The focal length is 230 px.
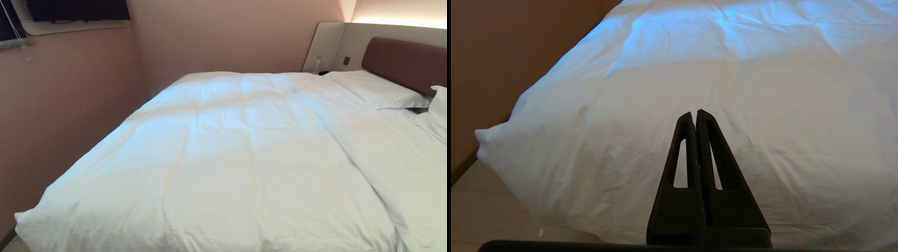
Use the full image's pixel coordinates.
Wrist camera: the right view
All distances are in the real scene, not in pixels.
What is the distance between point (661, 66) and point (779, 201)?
0.411 meters

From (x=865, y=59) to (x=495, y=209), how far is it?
4.595 ft

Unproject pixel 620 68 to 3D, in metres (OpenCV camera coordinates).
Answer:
(-0.139, -0.151, 0.573)

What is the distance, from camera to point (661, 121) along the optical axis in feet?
1.578

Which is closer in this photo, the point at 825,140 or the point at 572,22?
the point at 825,140

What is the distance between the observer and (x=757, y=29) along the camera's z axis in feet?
2.476

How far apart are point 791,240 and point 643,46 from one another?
2.050 feet

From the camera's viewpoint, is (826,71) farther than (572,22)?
No

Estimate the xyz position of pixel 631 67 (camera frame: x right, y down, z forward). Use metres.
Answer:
(-0.112, -0.155, 0.574)

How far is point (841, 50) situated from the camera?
0.641 metres

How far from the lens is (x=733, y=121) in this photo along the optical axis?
47.0 cm

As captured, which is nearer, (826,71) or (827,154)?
(827,154)

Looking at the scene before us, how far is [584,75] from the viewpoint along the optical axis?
55.8 centimetres

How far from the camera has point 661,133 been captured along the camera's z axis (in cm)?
47.5

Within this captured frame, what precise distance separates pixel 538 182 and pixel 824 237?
65.3 cm

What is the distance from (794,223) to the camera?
477 millimetres

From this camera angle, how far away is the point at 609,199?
0.538 meters
